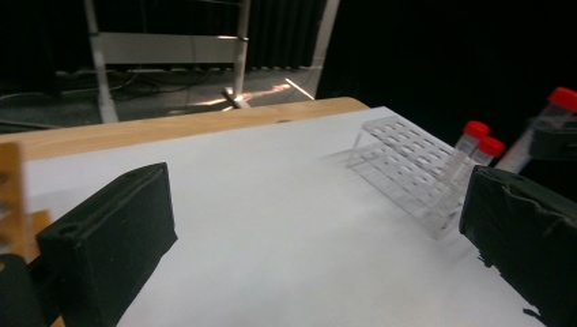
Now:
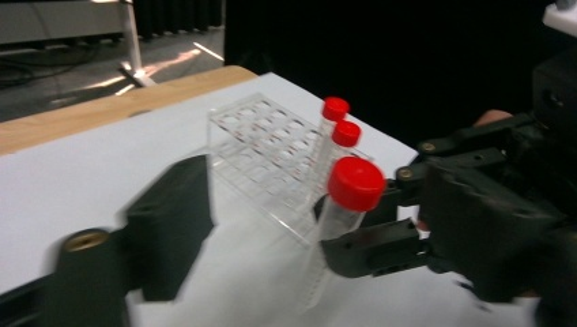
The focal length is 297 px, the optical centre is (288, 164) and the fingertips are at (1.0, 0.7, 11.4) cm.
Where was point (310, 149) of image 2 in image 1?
[443, 160]
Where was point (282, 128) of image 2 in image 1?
[418, 143]
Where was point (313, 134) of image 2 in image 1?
[442, 151]
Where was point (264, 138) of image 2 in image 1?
[406, 147]
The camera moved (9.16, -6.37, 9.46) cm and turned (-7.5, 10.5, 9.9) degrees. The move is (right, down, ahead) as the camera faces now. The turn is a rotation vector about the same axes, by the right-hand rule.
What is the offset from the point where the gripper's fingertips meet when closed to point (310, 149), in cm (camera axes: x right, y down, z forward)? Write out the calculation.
Match in image 1: (443, 160)
Lens distortion: small
Without the rotation = (443, 160) rotated by (7.5, -10.5, -9.9) degrees = (375, 102)
Disparity in x = 375 - 310 = 65 px
Pixels from centre = 375 - 288 = 87 px
Depth = (focal length * move right - pixels from centre * move ahead) / disparity = (297 * 9.16 - 87 * 9.46) / 65 = (2720.52 - 823.02) / 65 = 1897.5 / 65 = 29.2 cm
Right of the camera = (x - centre x) * depth / focal length = (310 - 288) * 29.2 / 297 = 2.2 cm
Down from the camera = (y - centre y) * depth / focal length = (149 - 164) * 29.2 / 297 = -1.5 cm
Offset = (right, down, depth) - fingertips = (2.2, -1.5, 29.2) - (1.0, 0.7, 11.4) = (1.2, -2.2, 17.8) cm
Between the fingers? no
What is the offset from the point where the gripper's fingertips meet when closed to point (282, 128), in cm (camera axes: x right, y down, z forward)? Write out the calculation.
Match in image 1: (418, 143)
Lens distortion: small
Without the rotation = (418, 143) rotated by (7.5, -10.5, -9.9) degrees = (351, 89)
Disparity in x = 351 - 282 = 69 px
Pixels from centre = 351 - 288 = 63 px
Depth = (focal length * move right - pixels from centre * move ahead) / disparity = (297 * 9.16 - 63 * 9.46) / 69 = (2720.52 - 595.98) / 69 = 2124.54 / 69 = 30.8 cm
Right of the camera = (x - centre x) * depth / focal length = (282 - 288) * 30.8 / 297 = -0.6 cm
Down from the camera = (y - centre y) * depth / focal length = (128 - 164) * 30.8 / 297 = -3.7 cm
Offset = (right, down, depth) - fingertips = (-0.6, -3.7, 30.8) - (1.0, 0.7, 11.4) = (-1.6, -4.4, 19.4) cm
Between the fingers? no
